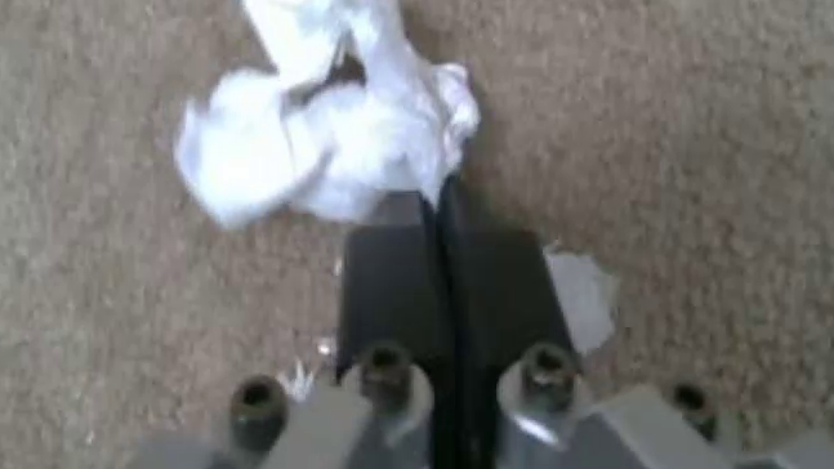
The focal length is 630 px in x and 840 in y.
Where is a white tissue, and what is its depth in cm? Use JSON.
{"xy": [280, 138], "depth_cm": 13.3}
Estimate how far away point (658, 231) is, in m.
0.12
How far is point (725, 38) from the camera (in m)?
0.13
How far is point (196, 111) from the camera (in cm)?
13.9
